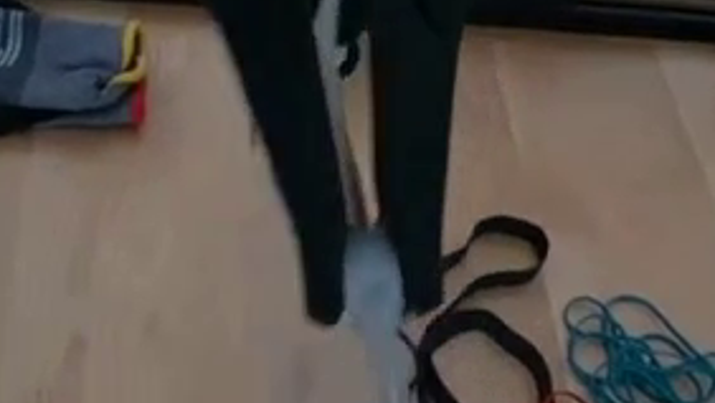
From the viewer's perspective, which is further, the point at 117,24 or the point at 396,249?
the point at 117,24

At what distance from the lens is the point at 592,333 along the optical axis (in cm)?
46.5

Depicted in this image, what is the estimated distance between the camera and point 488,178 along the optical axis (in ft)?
1.733

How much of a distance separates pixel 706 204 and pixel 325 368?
0.284 metres

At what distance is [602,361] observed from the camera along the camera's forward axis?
0.456 m

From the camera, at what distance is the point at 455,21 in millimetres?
110

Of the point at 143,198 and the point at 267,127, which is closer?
the point at 267,127

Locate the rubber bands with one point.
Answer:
(592,386)

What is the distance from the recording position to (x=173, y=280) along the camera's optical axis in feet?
1.471

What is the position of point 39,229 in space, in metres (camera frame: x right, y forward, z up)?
(-0.178, 0.454, -0.016)

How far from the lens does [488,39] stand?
61.0 cm

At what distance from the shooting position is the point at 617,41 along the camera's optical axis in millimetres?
631

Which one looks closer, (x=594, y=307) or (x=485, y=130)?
(x=594, y=307)

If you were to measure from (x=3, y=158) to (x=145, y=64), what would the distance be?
10.3 centimetres

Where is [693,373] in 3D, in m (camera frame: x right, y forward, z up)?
(0.189, 0.458, -0.097)

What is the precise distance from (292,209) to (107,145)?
16.17 inches

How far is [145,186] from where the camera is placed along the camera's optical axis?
484 millimetres

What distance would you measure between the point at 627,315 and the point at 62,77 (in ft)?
1.195
